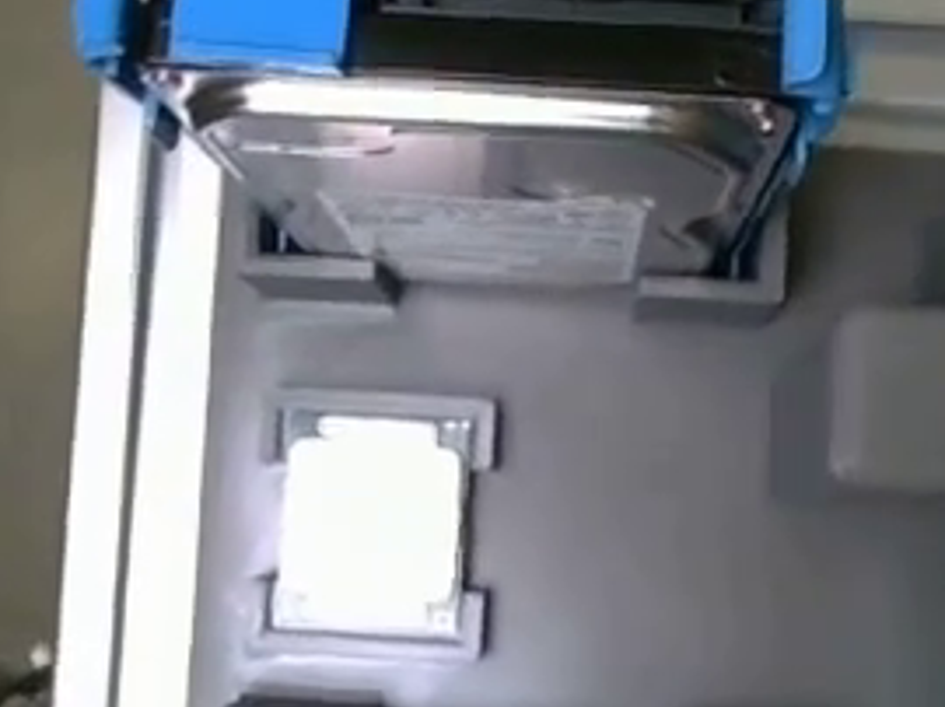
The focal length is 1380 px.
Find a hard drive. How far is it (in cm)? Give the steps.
Pixel: (449, 124)
Edge pixels: (131, 89), (815, 145)
Apparent size = sqrt((815 - 131)^2 + (145 - 89)^2) = 686 px
True size: about 11.2 cm
Distance = focal length * true size / apparent size = 1380 * 11.2 / 686 = 22.5 cm
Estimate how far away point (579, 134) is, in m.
0.215
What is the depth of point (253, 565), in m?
0.350
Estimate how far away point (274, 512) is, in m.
0.350
